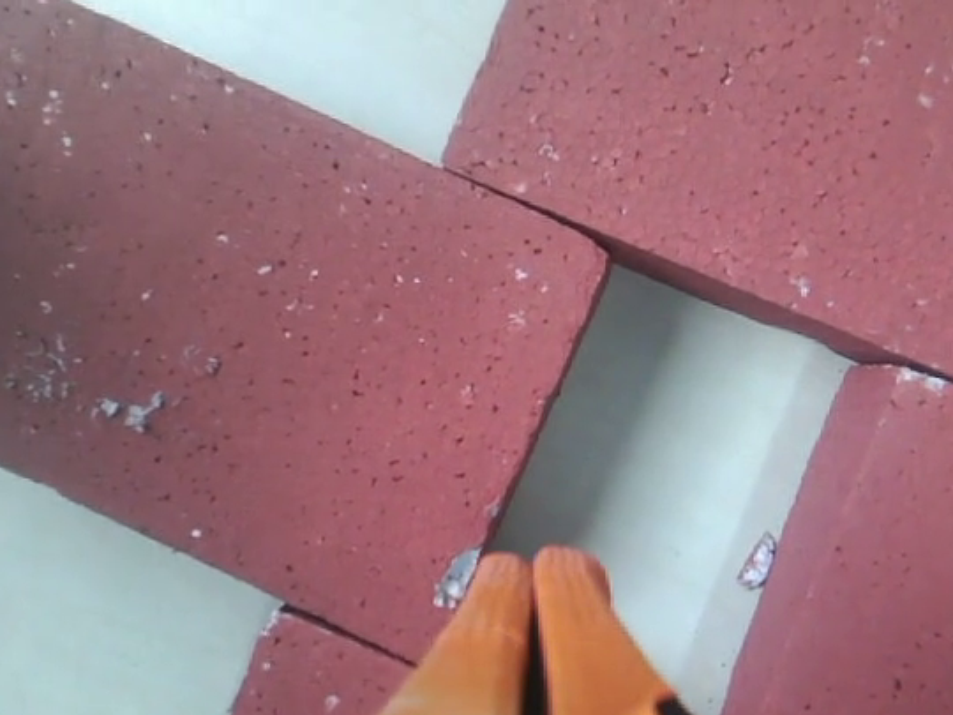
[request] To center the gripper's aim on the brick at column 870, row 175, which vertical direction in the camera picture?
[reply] up
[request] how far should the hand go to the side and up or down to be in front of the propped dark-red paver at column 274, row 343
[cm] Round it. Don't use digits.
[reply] left seven centimetres, then up zero centimetres
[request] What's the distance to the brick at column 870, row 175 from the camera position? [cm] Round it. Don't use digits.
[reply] twenty-two centimetres
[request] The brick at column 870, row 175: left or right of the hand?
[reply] right
